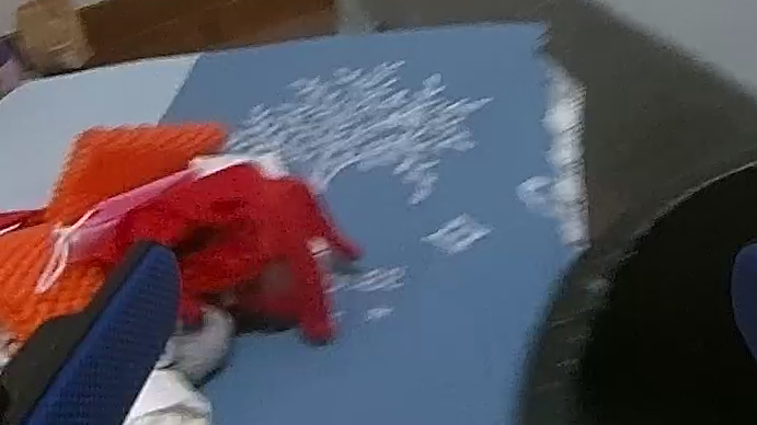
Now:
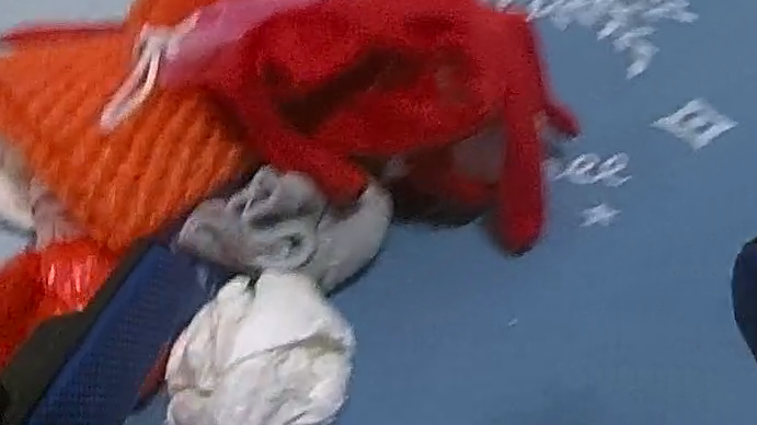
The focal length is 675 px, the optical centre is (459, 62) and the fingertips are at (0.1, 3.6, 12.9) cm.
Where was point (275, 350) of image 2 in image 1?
[152, 413]
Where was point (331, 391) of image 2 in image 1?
out of view
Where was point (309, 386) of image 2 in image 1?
out of view
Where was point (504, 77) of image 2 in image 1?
[285, 230]
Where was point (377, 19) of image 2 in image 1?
[192, 205]
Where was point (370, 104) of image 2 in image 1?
[203, 260]
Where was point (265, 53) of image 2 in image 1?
[129, 236]
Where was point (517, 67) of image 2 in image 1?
[298, 220]
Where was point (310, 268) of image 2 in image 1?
[179, 367]
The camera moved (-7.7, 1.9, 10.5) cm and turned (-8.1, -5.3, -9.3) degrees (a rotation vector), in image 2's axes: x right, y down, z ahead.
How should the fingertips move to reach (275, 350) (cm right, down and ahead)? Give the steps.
Match in image 1: (152, 413)
Lens distortion: too large to triangulate
Depth by eye ≈ 14.9 cm
Right of the camera ≈ -4.5 cm
Down from the camera ≈ 7.0 cm
From the fingertips = (right, down, depth) − fingertips = (-4.5, 7.0, 14.9) − (0.1, 3.6, 12.9) = (-4.6, 3.4, 2.0) cm
Between the fingers? no
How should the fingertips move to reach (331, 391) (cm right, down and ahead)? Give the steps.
Match in image 1: out of view, so can't triangulate
Depth by eye ≈ 15.9 cm
Right of the camera ≈ -3.4 cm
Down from the camera ≈ 8.6 cm
From the fingertips = (right, down, depth) − fingertips = (-3.4, 8.6, 15.9) − (0.1, 3.6, 12.9) = (-3.5, 5.0, 3.0) cm
Between the fingers? no
